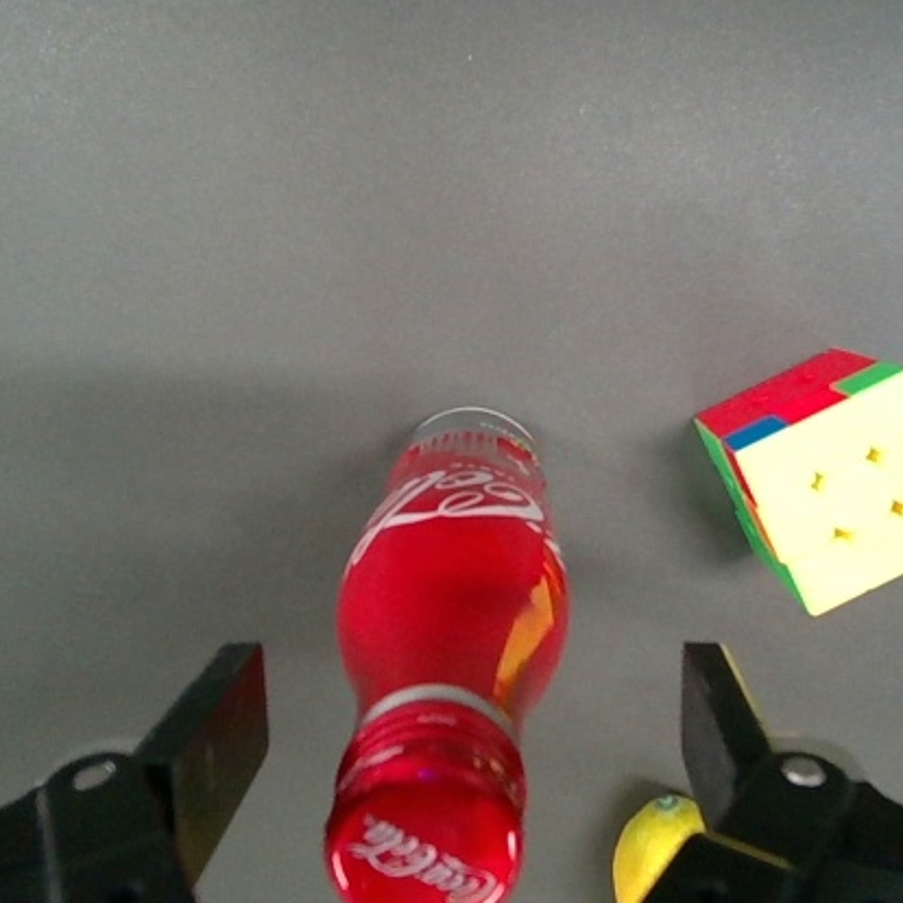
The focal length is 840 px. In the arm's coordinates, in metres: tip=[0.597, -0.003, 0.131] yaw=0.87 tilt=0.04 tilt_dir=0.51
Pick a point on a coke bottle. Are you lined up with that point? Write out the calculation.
Coke bottle: pixel (452, 675)
Going straight down, the gripper lands at: (463, 669)
Error right in the picture ≈ -0.001 m
Error up in the picture ≈ 0.006 m
Picture right, in the arm's axes = (cos(yaw), sin(yaw)) = (cos(0.87), sin(0.87)) = (0.645, 0.764)
Picture up, in the arm's axes = (-sin(yaw), cos(yaw)) = (-0.764, 0.645)
Move = error right × picture right + error up × picture up = -0.001 × (0.645, 0.764) + 0.006 × (-0.764, 0.645) = (-0.005, 0.003) m
Goal = tip + move = (0.597, -0.003) + (-0.005, 0.003) = (0.592, 0.000) m
Distance to move = √((-0.005)² + 0.003²) = 0.006 m
Lined up (within 0.02 m)? 0.006 < 0.02, so yes
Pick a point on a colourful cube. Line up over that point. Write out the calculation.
Colourful cube: pixel (838, 480)
Going straight down, the gripper lands at: (463, 669)
Error right in the picture ≈ 0.105 m
Error up in the picture ≈ 0.010 m
Picture right, in the arm's axes = (cos(yaw), sin(yaw)) = (cos(0.87), sin(0.87)) = (0.645, 0.764)
Picture up, in the arm's axes = (-sin(yaw), cos(yaw)) = (-0.764, 0.645)
Move = error right × picture right + error up × picture up = 0.105 × (0.645, 0.764) + 0.010 × (-0.764, 0.645) = (0.060, 0.087) m
Goal = tip + move = (0.597, -0.003) + (0.060, 0.087) = (0.657, 0.084) m
Distance to move = √(0.060² + 0.087²) = 0.106 m
Lined up before the move (within 0.02 m)? 0.106 ≥ 0.02, so no
